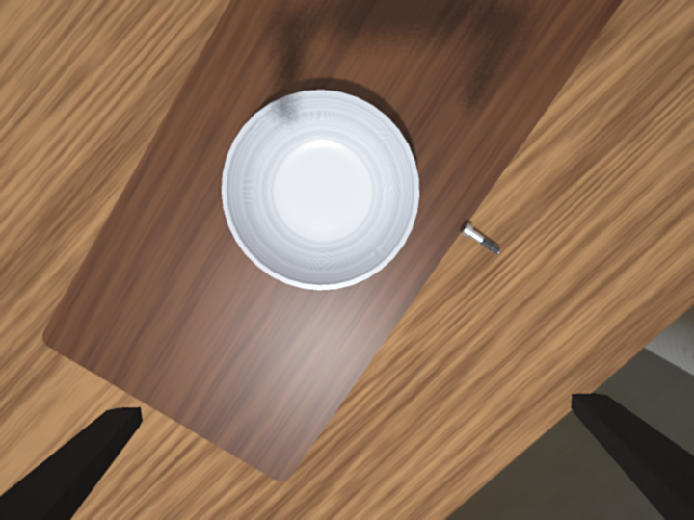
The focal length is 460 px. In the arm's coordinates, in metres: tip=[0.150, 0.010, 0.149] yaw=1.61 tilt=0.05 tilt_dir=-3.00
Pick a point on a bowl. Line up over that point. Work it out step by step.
Bowl: at (320, 190)
Going straight down, the gripper lands at: (352, 258)
Offset right in the image ~ -0.021 m
Offset up in the image ~ 0.048 m
Image right, in the arm's axes = (cos(yaw), sin(yaw)) = (cos(1.61), sin(1.61)) = (-0.039, 0.999)
Image up, in the arm's axes = (-sin(yaw), cos(yaw)) = (-0.999, -0.039)
Move = offset right * image right + offset up * image up = -0.021 * (-0.039, 0.999) + 0.048 * (-0.999, -0.039) = (-0.047, -0.023) m
Goal = tip + move = (0.150, 0.010) + (-0.047, -0.023) = (0.103, -0.013) m
Length of the move = sqrt((-0.047)**2 + (-0.023)**2) = 0.052 m
Lined up before the move (within 0.02 m)? 0.052 >= 0.02, so no
